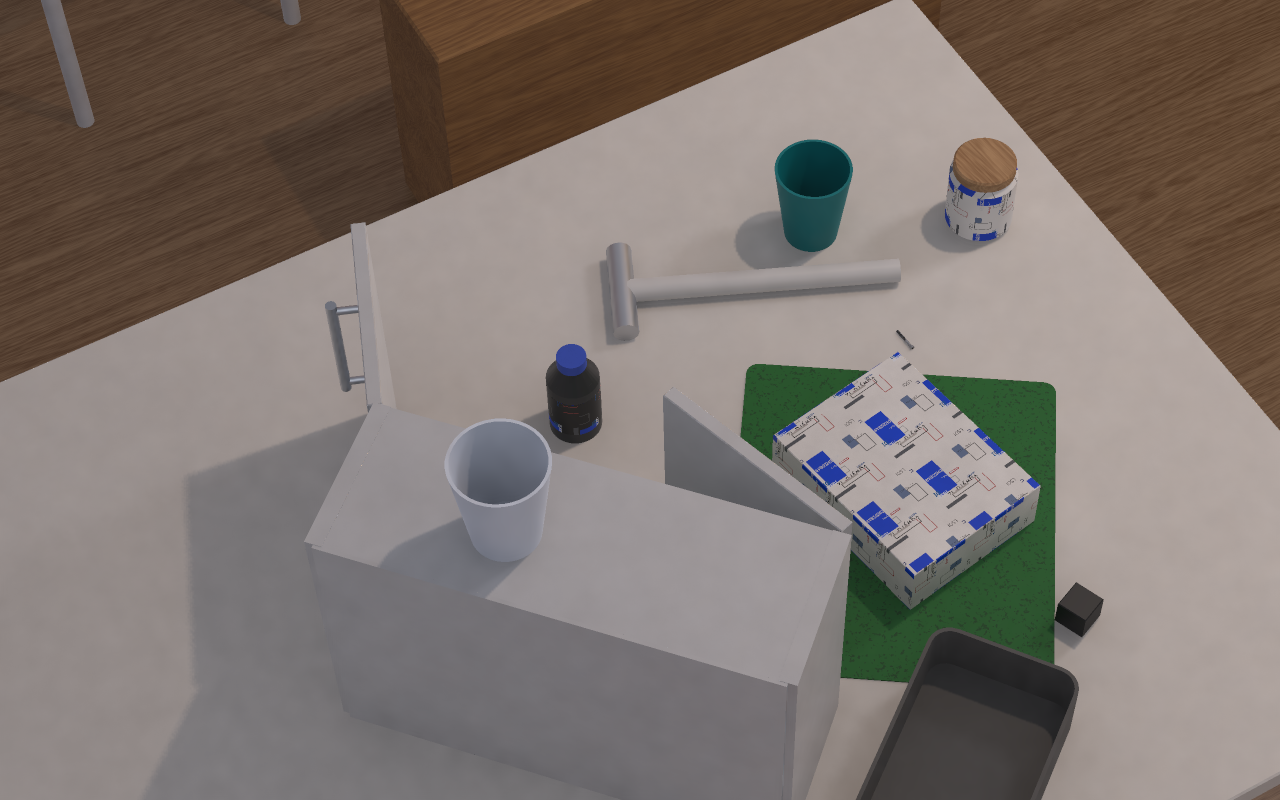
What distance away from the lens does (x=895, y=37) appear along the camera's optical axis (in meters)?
2.98

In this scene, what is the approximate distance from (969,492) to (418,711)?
570 mm

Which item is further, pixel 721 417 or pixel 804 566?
pixel 721 417

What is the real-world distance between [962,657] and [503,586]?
0.50 meters

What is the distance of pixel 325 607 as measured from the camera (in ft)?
7.64

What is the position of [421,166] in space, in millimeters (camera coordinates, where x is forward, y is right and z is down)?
(3947, -327, -350)

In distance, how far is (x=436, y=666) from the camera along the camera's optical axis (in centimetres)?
234.6

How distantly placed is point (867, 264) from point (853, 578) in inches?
14.68

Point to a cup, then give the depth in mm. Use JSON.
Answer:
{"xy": [812, 192], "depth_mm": 2814}

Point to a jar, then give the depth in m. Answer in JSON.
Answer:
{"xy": [981, 189], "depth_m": 2.737}

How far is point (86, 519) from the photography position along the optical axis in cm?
262.7

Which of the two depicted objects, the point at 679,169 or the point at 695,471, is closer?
the point at 695,471

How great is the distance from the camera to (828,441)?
258.3cm

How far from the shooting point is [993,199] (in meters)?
2.75

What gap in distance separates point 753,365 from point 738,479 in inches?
15.90

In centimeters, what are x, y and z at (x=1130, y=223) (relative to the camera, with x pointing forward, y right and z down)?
(401.2, 74.7, -26.9)

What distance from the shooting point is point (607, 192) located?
285.9cm

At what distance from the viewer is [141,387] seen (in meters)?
2.72

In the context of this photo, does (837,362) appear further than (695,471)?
Yes
